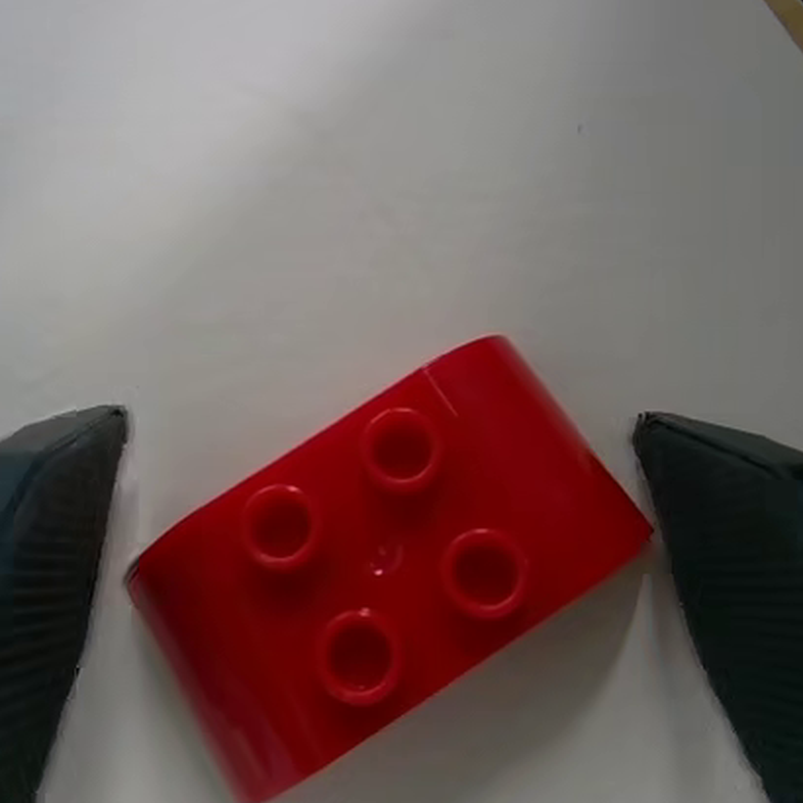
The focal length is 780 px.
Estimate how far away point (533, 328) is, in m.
0.115
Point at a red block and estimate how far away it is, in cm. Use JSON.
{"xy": [330, 592], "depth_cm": 8.5}
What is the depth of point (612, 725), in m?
0.098
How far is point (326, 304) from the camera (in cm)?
12.0
